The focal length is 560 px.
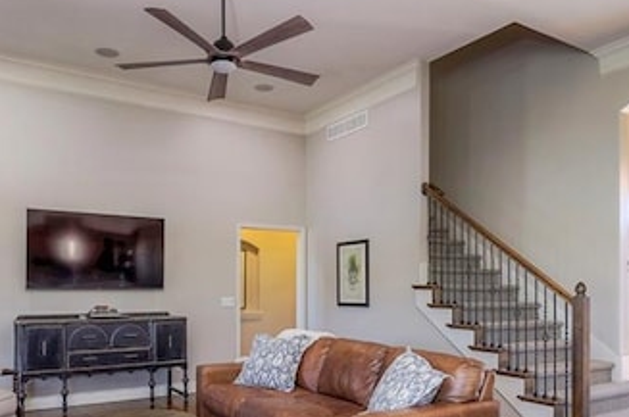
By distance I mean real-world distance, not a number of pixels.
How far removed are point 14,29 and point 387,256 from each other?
4.27 m

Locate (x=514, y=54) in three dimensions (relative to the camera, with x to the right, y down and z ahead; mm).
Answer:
(2254, -1693, 6834)

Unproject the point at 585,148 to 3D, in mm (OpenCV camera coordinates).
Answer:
(2761, -567, 6049)

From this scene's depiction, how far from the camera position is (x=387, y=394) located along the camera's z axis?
3.34 meters

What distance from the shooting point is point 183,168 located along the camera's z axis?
6765mm

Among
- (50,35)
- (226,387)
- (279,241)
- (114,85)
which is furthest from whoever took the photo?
(279,241)

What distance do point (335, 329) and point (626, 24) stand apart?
170 inches

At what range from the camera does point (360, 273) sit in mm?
6679

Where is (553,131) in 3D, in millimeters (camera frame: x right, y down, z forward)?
(2554, -783, 6379)

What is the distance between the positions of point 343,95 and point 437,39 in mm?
1665

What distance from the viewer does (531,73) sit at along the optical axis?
6671mm

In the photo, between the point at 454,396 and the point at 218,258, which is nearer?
the point at 454,396

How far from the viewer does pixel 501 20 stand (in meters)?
5.28

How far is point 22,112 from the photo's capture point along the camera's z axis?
5.83 metres

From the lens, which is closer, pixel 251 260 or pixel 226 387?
pixel 226 387

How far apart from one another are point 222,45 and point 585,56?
409 centimetres

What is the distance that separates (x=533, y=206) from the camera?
6.47 metres

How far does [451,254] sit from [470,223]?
2.75ft

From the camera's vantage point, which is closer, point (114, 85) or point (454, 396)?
point (454, 396)

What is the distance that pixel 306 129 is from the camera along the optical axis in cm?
784

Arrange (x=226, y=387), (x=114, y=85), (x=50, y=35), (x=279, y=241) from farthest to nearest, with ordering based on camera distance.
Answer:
1. (x=279, y=241)
2. (x=114, y=85)
3. (x=50, y=35)
4. (x=226, y=387)

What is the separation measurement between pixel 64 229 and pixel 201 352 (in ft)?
6.95

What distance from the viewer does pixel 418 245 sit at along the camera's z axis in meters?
5.99
